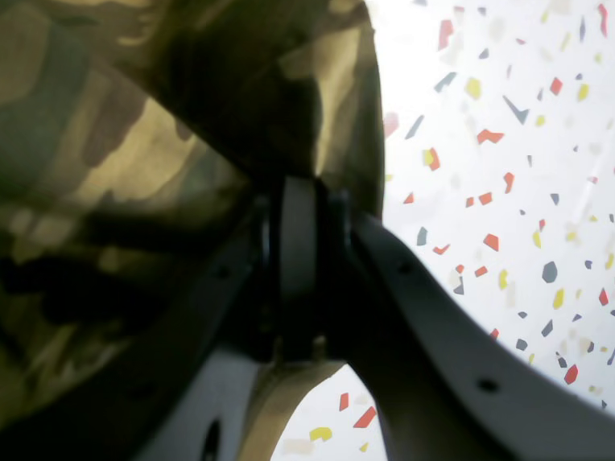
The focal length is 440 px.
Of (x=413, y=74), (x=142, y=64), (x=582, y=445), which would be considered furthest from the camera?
(x=413, y=74)

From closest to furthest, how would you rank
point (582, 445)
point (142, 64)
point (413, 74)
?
point (582, 445), point (142, 64), point (413, 74)

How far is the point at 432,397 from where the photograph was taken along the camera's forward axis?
0.062 m

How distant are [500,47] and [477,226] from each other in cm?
9.8

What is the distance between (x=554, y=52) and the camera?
0.252 meters

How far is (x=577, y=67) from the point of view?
10.34 inches

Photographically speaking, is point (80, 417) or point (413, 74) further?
point (413, 74)

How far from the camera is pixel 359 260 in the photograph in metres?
0.089

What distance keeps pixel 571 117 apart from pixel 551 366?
164 mm

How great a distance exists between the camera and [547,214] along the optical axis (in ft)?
0.894

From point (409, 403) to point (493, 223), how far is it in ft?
0.679

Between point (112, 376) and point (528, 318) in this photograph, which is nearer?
point (112, 376)

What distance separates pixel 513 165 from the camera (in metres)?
0.253

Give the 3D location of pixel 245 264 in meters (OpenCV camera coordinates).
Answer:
(-0.012, 0.006, 0.086)

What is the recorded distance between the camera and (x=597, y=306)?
0.311m

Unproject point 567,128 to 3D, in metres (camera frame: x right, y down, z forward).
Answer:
(0.161, -0.063, 0.268)

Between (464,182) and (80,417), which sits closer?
(80,417)

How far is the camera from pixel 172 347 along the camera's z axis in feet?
0.218

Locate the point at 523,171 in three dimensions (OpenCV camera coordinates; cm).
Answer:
(12.7, -3.5, 25.7)

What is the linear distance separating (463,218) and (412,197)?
0.125 ft

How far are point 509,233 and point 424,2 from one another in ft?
0.454

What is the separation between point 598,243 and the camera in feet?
0.981

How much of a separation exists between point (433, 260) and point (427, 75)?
0.097 m
